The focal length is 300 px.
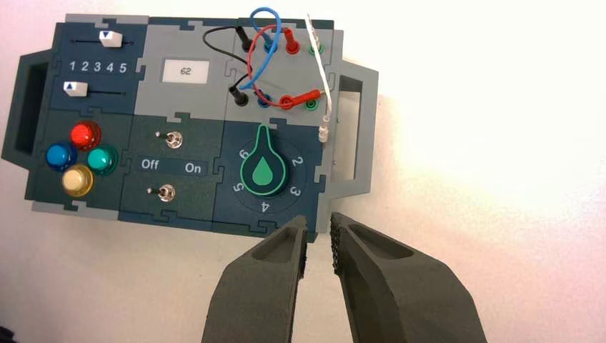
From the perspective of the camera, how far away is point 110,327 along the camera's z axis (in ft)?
1.259

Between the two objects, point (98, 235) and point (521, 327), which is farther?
point (98, 235)

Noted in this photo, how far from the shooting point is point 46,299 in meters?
0.398

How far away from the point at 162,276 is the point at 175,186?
5.84 inches

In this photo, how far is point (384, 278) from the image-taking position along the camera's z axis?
0.077 metres

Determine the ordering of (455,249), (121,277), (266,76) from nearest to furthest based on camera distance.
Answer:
(266,76) < (455,249) < (121,277)

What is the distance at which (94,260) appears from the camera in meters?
0.394

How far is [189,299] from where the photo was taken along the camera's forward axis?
0.372 metres

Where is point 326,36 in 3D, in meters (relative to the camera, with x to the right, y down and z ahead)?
(0.027, -0.135, 0.298)

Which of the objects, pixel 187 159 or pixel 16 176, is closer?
pixel 187 159

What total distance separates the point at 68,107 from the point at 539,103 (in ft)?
1.727

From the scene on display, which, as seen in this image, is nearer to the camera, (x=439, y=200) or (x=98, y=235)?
(x=439, y=200)

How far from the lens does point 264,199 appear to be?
0.288 m

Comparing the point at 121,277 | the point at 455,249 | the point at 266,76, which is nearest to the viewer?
the point at 266,76

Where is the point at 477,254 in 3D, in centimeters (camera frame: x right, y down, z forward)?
(20.2, 9.2, 34.1)

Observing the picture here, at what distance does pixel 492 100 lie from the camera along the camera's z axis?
354mm

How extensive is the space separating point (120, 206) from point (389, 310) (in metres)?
0.308

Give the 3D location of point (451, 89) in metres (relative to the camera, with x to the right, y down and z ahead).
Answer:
(0.183, -0.100, 0.360)

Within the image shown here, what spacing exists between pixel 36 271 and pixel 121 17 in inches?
13.74

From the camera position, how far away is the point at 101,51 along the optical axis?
12.85 inches

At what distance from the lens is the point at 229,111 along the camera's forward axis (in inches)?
11.92

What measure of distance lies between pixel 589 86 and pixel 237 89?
0.393 m

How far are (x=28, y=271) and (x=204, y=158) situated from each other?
32.5 cm
